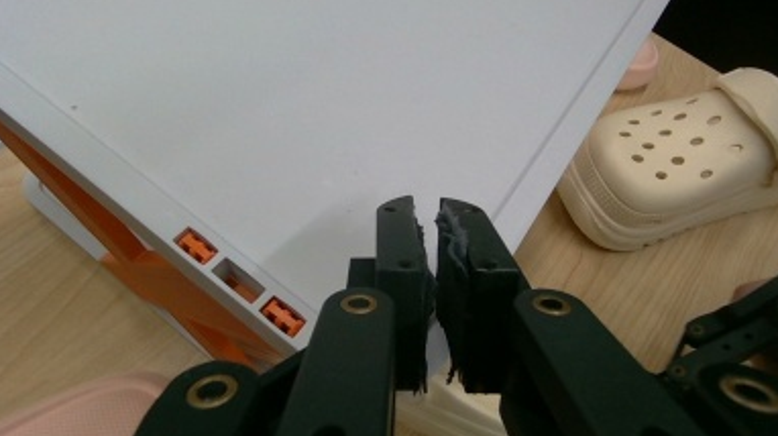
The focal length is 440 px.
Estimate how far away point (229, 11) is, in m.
0.14
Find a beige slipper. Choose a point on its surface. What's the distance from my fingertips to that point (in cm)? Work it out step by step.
Where the fingertips would meet: at (422, 238), depth ≈ 11.2 cm
Beige slipper: at (687, 161), depth ≈ 30.3 cm
Forward = object depth - fingertip depth = 30.3 - 11.2 = 19.1 cm
Right of the fingertips ≈ 20.1 cm
Down from the fingertips ≈ -4.9 cm
Distance = √(forward² + right² + down²) = √(19.1² + 20.1² + (-4.9)²) = 28.2 cm
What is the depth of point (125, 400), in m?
0.23
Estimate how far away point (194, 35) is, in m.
0.14
